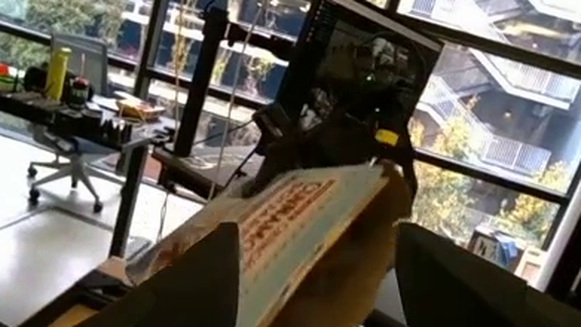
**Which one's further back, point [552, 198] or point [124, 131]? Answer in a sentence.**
Checking point [552, 198] against point [124, 131], the farther from the camera turns out to be point [552, 198].

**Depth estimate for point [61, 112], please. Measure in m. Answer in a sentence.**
The distance from the camera to point [61, 112] is 1.80 metres.

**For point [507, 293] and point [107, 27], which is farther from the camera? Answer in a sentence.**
In this photo, of point [507, 293] and point [107, 27], the more distant one is point [107, 27].

